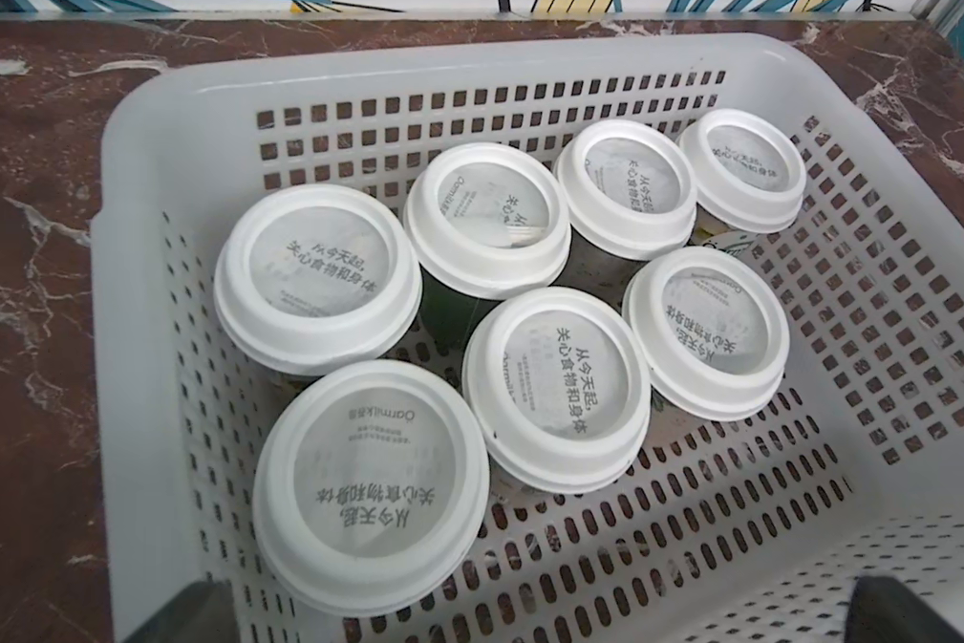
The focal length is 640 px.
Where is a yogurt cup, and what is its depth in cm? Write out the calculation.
Location: (372, 472)
Opposite edges: (254, 488), (486, 488)
Span in the image = 486 - 254 = 232 px
Actual span ≈ 6.8 cm
Depth = focal length × actual span / span in the image = 640 × 6.8 / 232 = 18.8 cm
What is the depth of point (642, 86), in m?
0.343
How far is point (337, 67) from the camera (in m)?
0.267
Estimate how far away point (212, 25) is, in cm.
40.7
